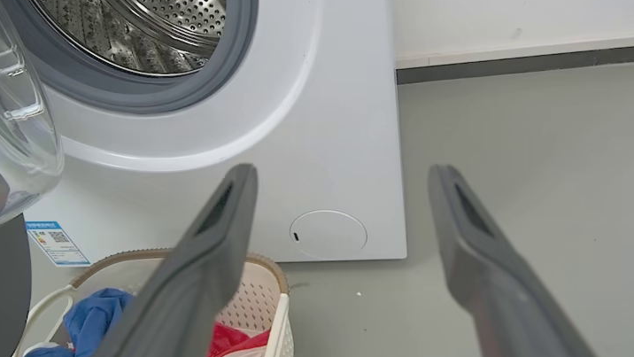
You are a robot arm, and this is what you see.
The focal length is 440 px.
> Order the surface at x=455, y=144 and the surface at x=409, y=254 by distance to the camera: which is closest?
the surface at x=409, y=254
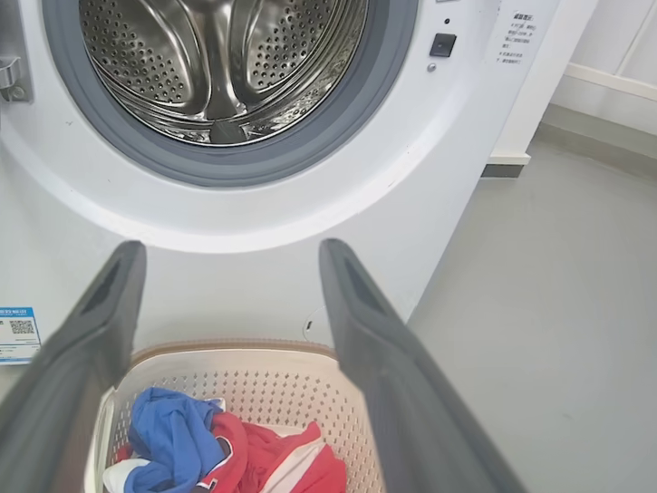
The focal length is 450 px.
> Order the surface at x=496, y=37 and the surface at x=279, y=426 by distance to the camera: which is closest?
the surface at x=496, y=37
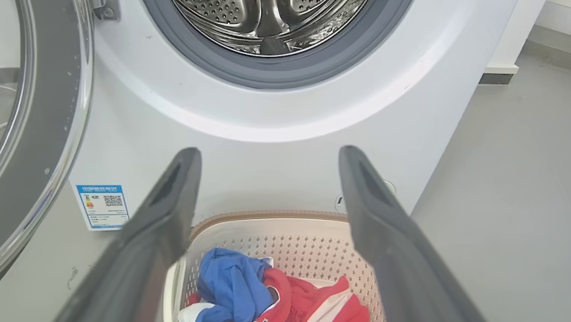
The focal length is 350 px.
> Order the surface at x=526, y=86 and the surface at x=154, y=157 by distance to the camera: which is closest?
the surface at x=154, y=157
